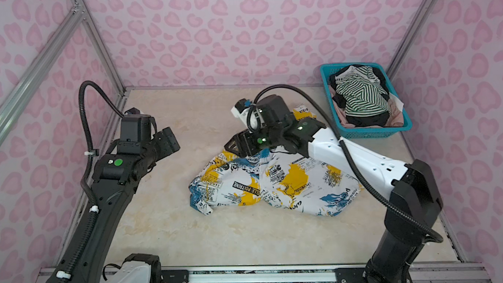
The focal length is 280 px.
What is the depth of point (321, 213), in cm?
84.9
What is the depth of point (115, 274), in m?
0.579
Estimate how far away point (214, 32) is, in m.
1.061
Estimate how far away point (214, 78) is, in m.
1.236
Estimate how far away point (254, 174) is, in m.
0.911
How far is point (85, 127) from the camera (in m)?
0.556
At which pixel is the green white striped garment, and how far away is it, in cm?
(362, 91), 100.1 cm
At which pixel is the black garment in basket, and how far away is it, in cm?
(376, 119), 97.9 cm
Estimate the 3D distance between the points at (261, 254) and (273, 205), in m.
0.146
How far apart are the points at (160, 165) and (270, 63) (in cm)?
60.4
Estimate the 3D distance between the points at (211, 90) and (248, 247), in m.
0.661
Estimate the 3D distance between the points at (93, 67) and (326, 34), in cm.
91.3
